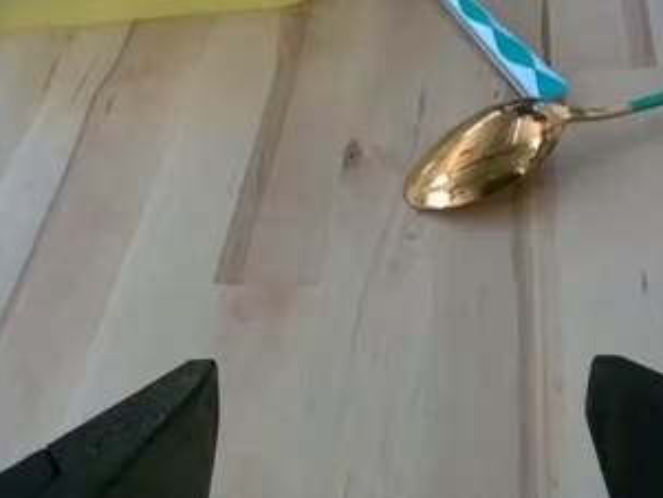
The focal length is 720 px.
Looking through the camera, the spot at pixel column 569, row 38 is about 32.2 centimeters away.
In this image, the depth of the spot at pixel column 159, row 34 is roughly 40.1 centimeters.
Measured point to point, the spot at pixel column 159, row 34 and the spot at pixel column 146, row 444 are 36.2 centimeters apart.
